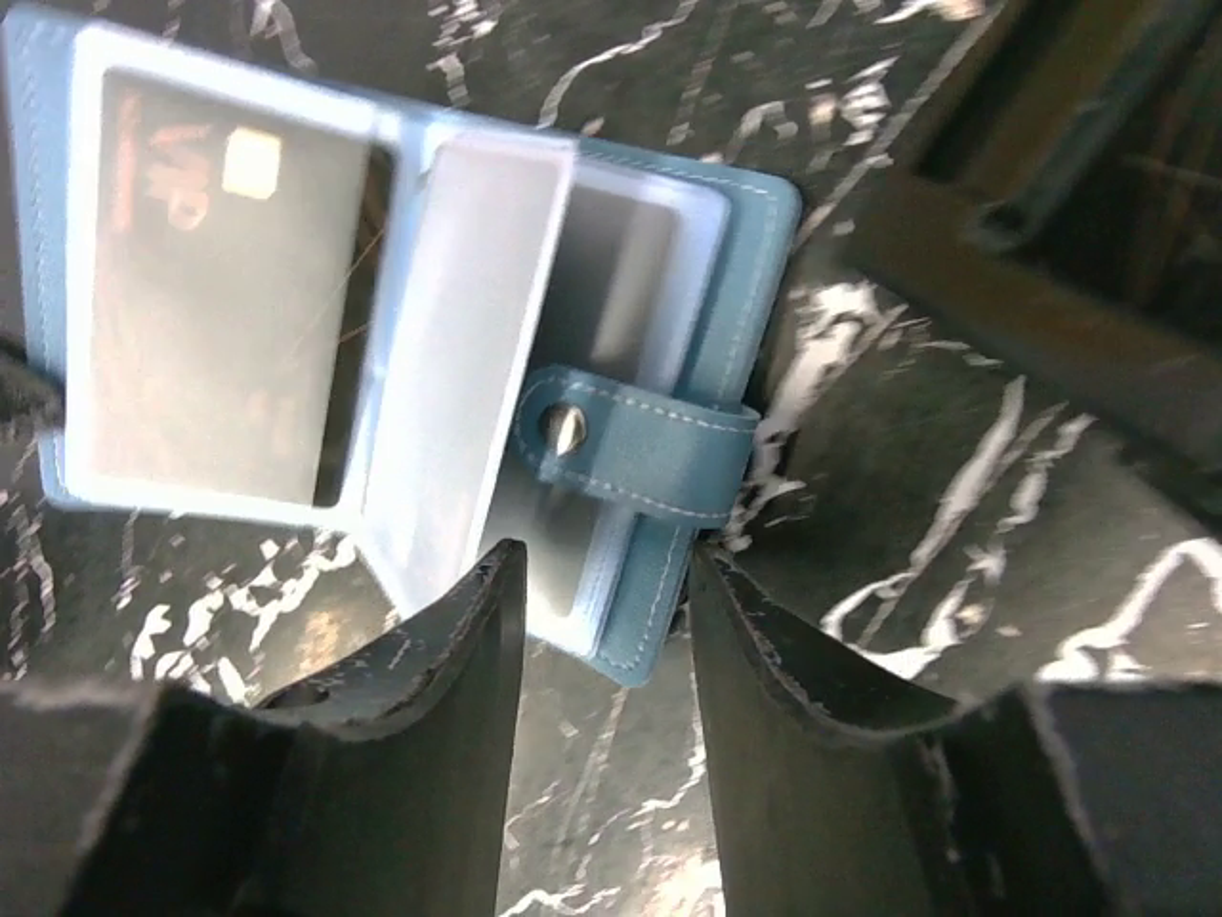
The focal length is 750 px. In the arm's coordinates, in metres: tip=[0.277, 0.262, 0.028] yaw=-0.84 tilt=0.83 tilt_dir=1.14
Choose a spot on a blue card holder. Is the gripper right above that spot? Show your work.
Blue card holder: at (659, 457)
Where the gripper would land: (609, 564)
Offset right in the image ≈ 0.013 m
Offset up in the image ≈ 0.023 m
Image right, in the arm's axes = (cos(yaw), sin(yaw)) = (cos(-0.84), sin(-0.84)) = (0.667, -0.745)
Image up, in the arm's axes = (-sin(yaw), cos(yaw)) = (0.745, 0.667)
Move = offset right × image right + offset up × image up = 0.013 × (0.667, -0.745) + 0.023 × (0.745, 0.667) = (0.026, 0.006) m
Target = tip + move = (0.277, 0.262) + (0.026, 0.006) = (0.303, 0.268) m
Length of the move = √(0.026² + 0.006²) = 0.027 m
Lined up (within 0.02 m)? 0.027 ≥ 0.02, so no
